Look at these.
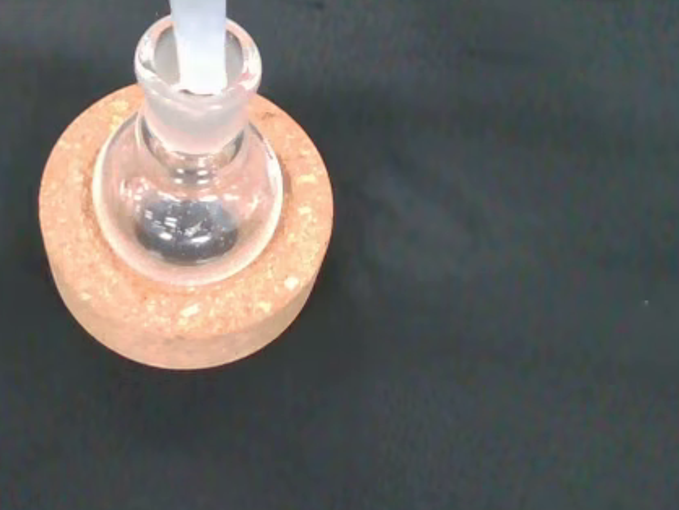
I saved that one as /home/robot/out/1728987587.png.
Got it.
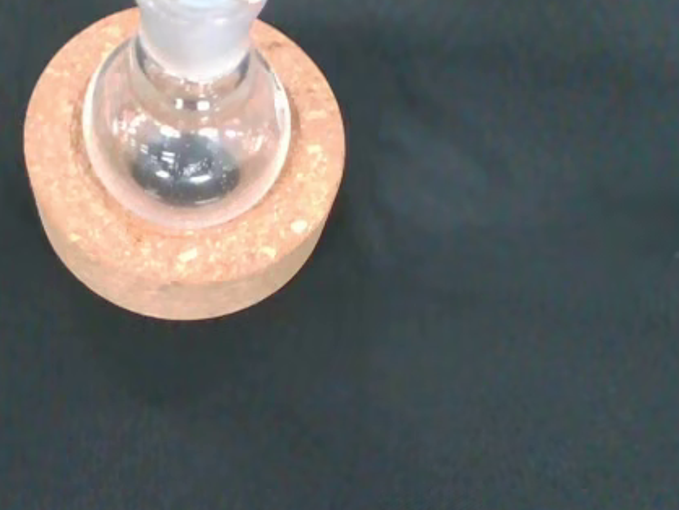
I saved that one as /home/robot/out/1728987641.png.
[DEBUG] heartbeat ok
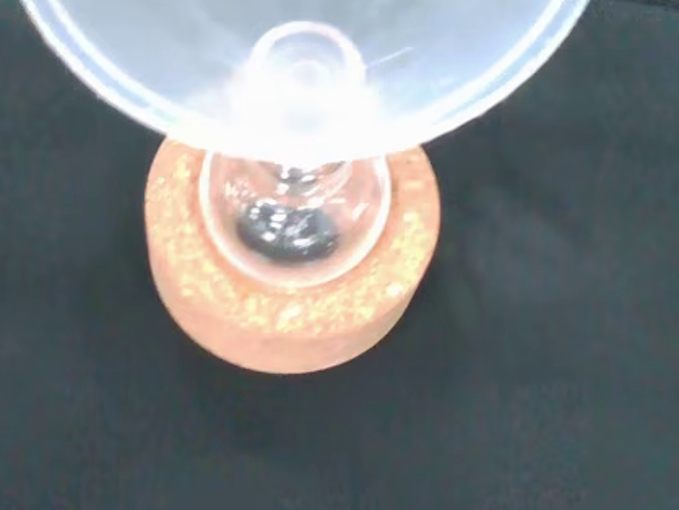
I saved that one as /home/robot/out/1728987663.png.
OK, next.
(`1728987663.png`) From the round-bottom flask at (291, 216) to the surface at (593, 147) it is 0.116 metres.
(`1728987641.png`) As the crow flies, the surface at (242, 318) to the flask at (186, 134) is 0.056 metres.
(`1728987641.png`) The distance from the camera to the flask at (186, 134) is 0.223 metres.
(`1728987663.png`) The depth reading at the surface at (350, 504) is 0.259 metres.
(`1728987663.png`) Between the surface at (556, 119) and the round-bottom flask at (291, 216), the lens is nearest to the round-bottom flask at (291, 216).
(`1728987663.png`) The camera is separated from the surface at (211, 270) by 0.252 metres.
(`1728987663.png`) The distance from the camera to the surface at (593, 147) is 0.316 metres.
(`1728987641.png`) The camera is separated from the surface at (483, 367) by 0.263 metres.
